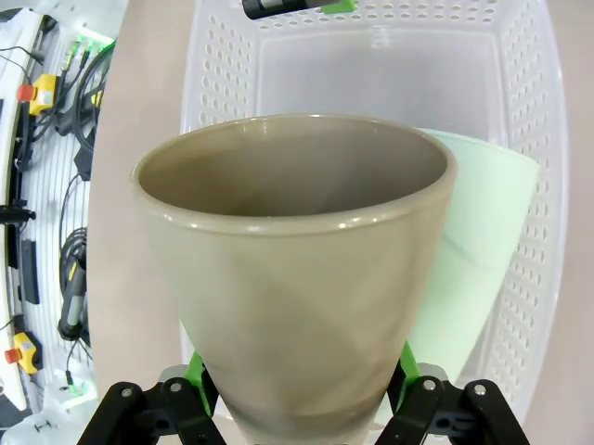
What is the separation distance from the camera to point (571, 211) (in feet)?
0.60

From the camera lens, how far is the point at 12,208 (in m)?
0.46

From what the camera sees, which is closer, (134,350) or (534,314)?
(534,314)

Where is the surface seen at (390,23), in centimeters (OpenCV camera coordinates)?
(7.0, -16.1, 21.5)

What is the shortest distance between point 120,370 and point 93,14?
0.55 metres

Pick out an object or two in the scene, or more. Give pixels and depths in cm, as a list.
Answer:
- mint cup (468, 259): 13.4 cm
- tan cup (292, 278): 6.5 cm

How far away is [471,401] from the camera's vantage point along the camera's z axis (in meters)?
0.09

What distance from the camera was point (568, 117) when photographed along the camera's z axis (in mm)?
177

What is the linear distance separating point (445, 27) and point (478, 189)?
159 millimetres

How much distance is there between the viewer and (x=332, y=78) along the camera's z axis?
0.23m

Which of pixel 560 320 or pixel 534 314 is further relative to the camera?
pixel 560 320

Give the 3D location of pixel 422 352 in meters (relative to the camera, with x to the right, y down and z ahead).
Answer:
(0.061, 0.057, 0.150)

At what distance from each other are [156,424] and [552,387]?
0.27m

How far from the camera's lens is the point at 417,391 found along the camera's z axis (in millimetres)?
100

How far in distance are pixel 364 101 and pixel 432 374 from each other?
189 mm

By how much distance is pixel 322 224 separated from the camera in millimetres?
60

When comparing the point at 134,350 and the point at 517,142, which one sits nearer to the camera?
the point at 517,142

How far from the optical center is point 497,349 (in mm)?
202
